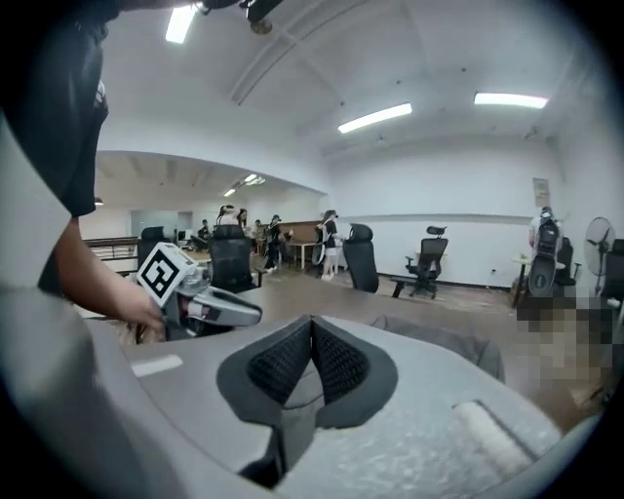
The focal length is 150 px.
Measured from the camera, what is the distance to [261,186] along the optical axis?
5.179m

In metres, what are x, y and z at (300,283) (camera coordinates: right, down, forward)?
(-0.065, 0.239, 0.865)

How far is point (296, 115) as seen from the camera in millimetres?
2328

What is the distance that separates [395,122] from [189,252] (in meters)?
4.323

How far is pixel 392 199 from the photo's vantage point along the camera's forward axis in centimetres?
293.1

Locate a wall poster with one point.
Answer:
(538, 191)

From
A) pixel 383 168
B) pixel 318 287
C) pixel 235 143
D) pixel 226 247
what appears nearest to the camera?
pixel 318 287

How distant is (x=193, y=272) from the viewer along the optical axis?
19.9 centimetres

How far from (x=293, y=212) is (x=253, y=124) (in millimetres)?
3008

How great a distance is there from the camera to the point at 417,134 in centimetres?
214.8

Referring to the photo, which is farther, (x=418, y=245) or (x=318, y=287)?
(x=418, y=245)

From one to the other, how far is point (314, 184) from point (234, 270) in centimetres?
265.3

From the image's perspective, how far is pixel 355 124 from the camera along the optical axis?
1874 mm

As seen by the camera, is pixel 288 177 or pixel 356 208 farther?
pixel 356 208

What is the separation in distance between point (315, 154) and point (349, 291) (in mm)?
3570

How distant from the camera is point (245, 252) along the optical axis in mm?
1662

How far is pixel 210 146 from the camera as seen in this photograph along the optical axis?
5.539ft

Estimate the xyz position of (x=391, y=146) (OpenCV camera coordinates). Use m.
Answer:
(1.815, -2.200, 2.752)
